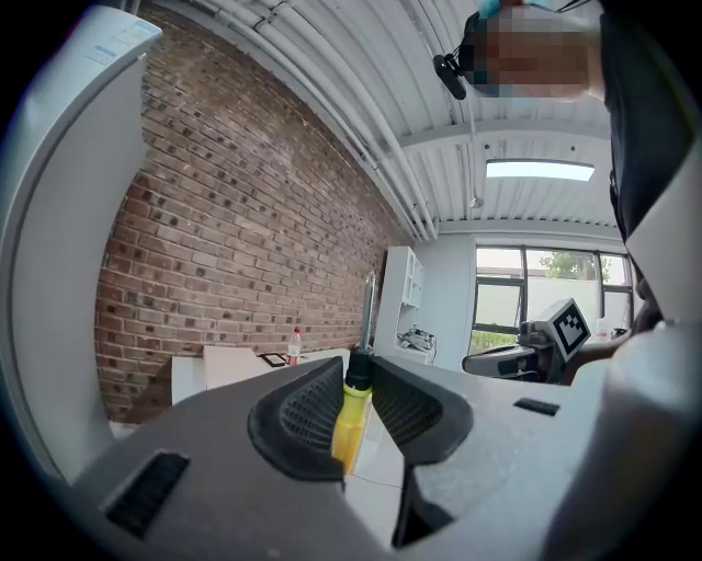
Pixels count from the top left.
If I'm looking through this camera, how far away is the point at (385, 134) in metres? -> about 1.06 meters
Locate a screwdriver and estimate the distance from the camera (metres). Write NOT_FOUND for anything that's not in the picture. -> (352, 422), 0.09 meters
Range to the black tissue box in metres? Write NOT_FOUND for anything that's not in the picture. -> NOT_FOUND
